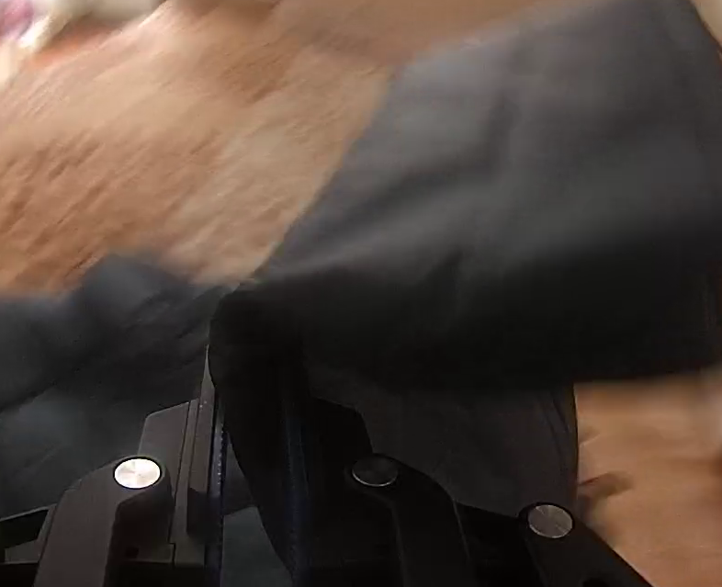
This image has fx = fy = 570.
What's the distance from my viewpoint to the surface at <6, 501>? Answer in a sentence. The surface at <6, 501> appears at a camera distance of 264 millimeters.
Is the camera more than 240 millimeters away from the surface at <473, 292>? no
Along the viewing direction, how far away is the surface at <393, 393>? Answer in a sentence. The surface at <393, 393> sits 121 millimeters from the camera.
Of the surface at <679, 397> and the surface at <178, 510>, which sits deeper in the scene? Answer in a sentence. Of the pair the surface at <679, 397> and the surface at <178, 510>, the one farther out is the surface at <679, 397>.
From where this photo was taken, how far away is the surface at <405, 390>? Answer in a sentence. From the lens, the surface at <405, 390> is about 121 millimeters away.
Guess how far the surface at <353, 333> is from the lens. Answer in a sentence. Relative to the camera, the surface at <353, 333> sits at a depth of 112 millimeters.
Not the pixel distance, the real one: how far is the surface at <679, 397> from the surface at <6, 501>? Answer in a sentence. The surface at <679, 397> and the surface at <6, 501> are 592 millimeters apart.
